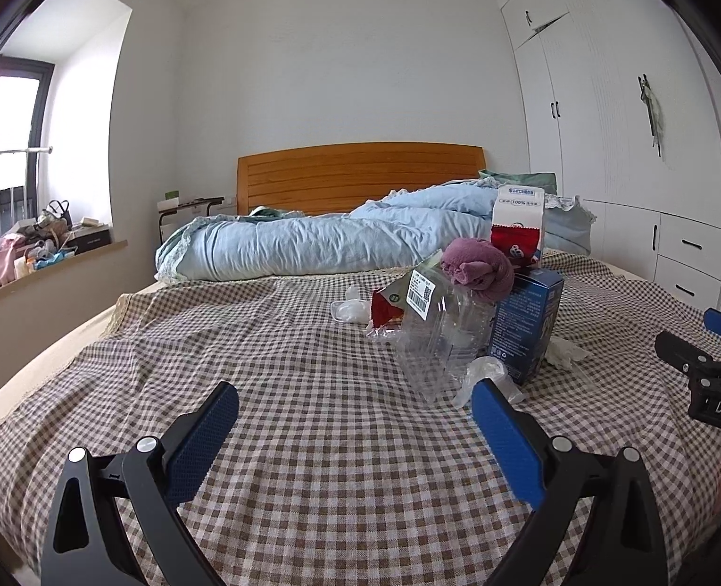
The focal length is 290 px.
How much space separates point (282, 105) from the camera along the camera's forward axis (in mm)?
1697

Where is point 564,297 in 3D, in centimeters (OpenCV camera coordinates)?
(45.2, 0.7, 52.8)

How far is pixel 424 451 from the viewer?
19.9 cm

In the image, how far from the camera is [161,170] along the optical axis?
155.7 cm

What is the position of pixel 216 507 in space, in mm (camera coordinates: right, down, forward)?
(-100, 148, 142)

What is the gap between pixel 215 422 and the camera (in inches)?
3.18

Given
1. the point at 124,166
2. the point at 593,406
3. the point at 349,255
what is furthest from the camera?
the point at 124,166

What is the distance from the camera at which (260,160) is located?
1.758 m

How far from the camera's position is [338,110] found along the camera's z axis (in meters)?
1.733

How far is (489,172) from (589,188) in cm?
99.8

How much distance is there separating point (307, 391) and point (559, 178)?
2.082 metres

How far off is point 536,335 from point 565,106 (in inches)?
77.36

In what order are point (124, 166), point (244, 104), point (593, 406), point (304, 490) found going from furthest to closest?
point (244, 104)
point (124, 166)
point (593, 406)
point (304, 490)

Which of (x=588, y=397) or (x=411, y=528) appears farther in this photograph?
(x=588, y=397)

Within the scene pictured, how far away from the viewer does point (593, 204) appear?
1.234m

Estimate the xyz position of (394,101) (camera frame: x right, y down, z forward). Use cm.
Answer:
(24.6, -135.7, 172.4)

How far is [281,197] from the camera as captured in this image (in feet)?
5.951

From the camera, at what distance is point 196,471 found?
6.3cm

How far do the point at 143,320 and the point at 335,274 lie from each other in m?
0.502

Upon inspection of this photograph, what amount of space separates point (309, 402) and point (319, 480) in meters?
0.102

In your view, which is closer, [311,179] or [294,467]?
[294,467]

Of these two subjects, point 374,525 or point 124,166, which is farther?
point 124,166

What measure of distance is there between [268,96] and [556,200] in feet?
6.391
